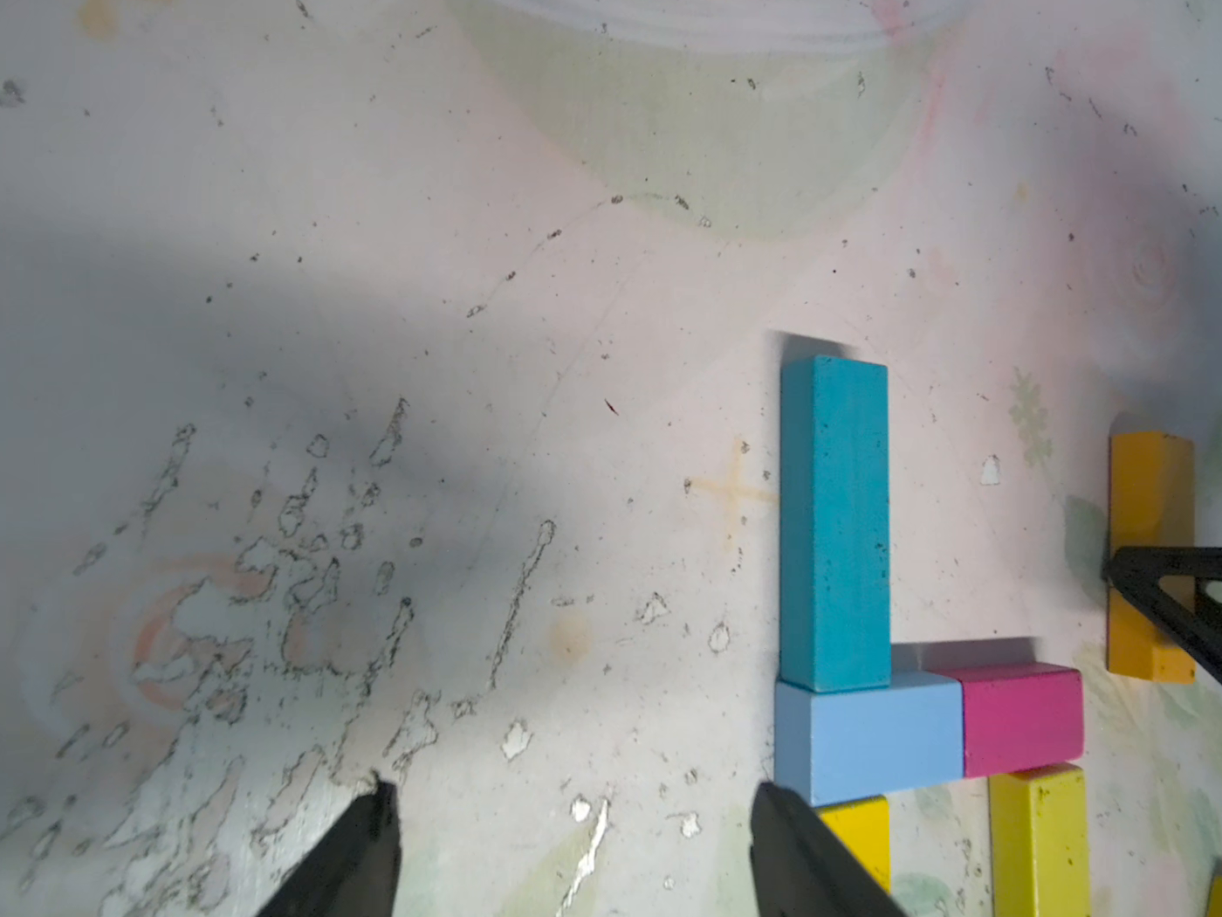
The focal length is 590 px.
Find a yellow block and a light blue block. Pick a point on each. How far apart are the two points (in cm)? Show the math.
Yellow block: pixel (1038, 803), depth ~ 19.0 cm
Light blue block: pixel (875, 741), depth ~ 16.5 cm
Gap across the image ~ 7.3 cm
Depth gap = 19.0 - 16.5 = 2.5 cm
Distance = sqrt(gap across the image**2 + depth gap**2) = sqrt(7.3**2 + 2.5**2) = 7.7 cm
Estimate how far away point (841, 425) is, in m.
0.168
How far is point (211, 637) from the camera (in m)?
0.124
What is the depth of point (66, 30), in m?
0.120
